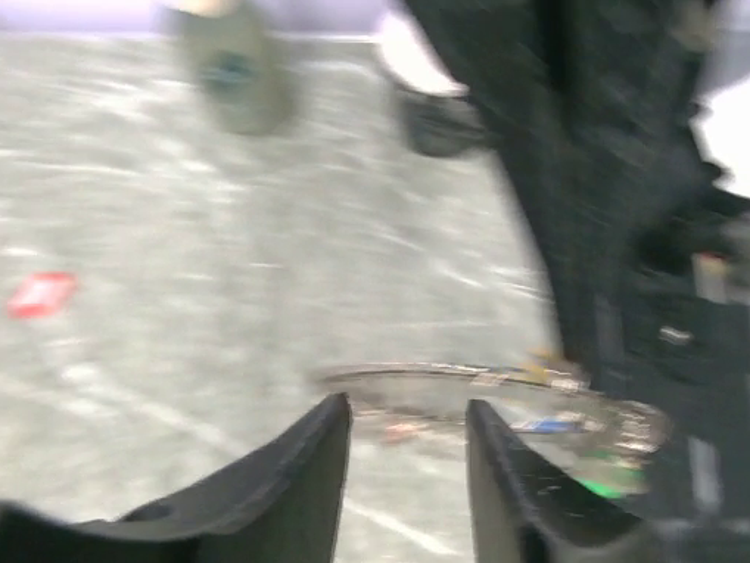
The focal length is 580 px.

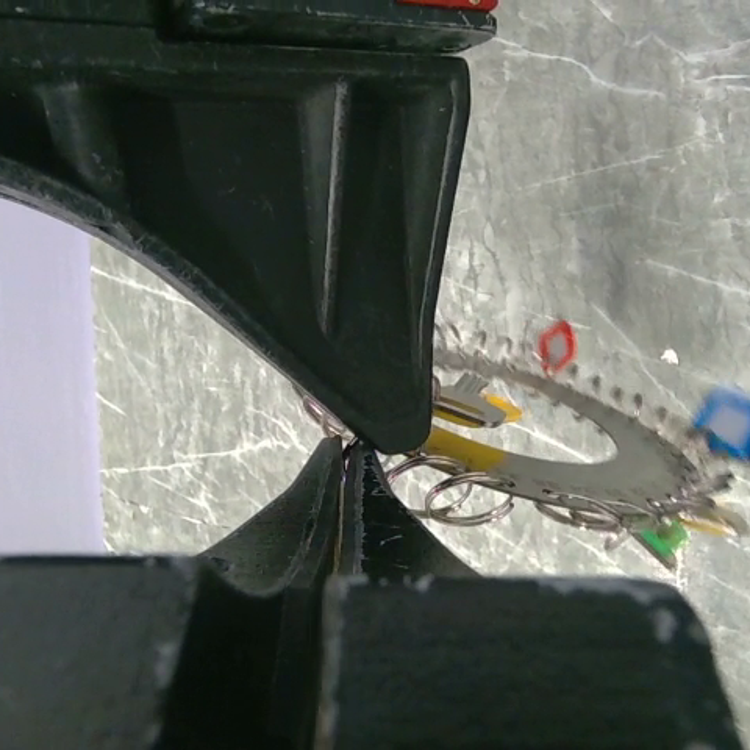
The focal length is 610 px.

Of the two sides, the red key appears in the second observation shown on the right.
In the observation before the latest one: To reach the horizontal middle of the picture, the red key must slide right.
